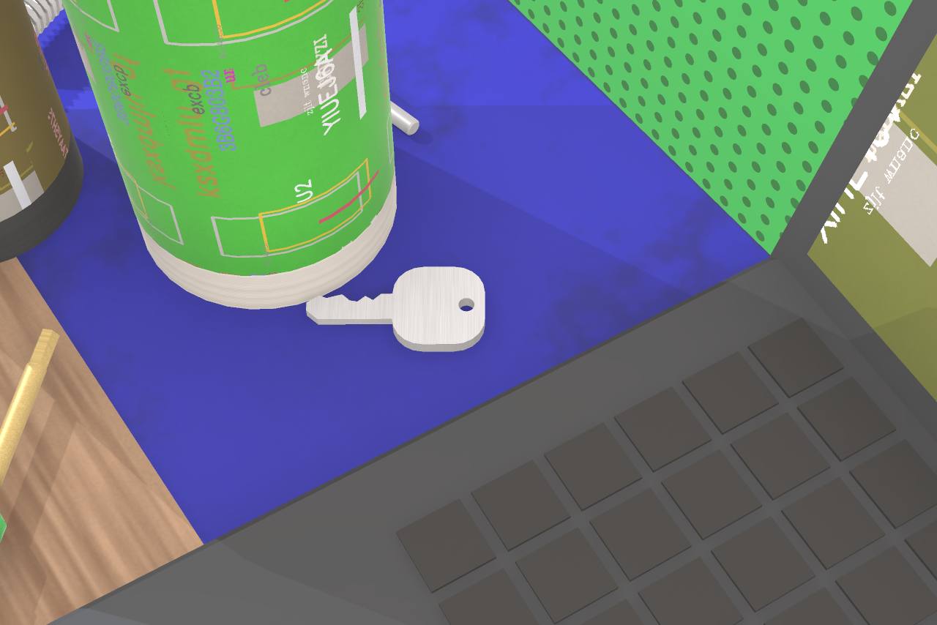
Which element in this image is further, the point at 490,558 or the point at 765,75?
the point at 765,75

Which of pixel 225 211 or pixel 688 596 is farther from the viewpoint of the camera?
pixel 225 211

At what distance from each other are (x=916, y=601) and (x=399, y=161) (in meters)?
0.174

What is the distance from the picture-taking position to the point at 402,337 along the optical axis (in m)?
0.337

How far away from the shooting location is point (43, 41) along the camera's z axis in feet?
1.301

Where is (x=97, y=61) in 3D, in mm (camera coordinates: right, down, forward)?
(-77, -52, 283)

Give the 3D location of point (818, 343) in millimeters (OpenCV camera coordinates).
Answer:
(83, 7, 323)

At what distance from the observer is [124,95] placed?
28.7 centimetres

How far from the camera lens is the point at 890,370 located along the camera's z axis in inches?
12.44

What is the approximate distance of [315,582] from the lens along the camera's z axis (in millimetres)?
292

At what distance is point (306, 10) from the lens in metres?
0.269

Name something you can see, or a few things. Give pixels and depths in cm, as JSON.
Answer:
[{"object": "key", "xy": [417, 309], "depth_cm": 34.1}]

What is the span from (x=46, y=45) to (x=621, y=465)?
21.3 cm

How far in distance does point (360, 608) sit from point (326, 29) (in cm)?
12.1

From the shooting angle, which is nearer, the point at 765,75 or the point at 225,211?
the point at 225,211

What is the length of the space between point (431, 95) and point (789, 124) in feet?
1.238

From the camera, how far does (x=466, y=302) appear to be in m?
0.345

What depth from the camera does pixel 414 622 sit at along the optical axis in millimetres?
287
